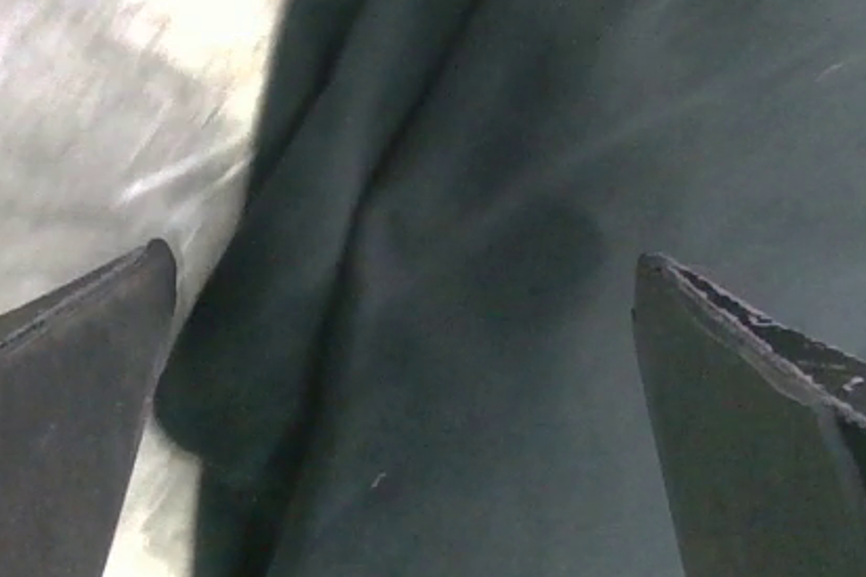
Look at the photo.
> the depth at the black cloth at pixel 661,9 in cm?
In this image, the depth of the black cloth at pixel 661,9 is roughly 15.7 cm.
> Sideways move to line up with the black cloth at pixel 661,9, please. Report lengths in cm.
The off-center distance of the black cloth at pixel 661,9 from the gripper centerline is 4.9 cm right.
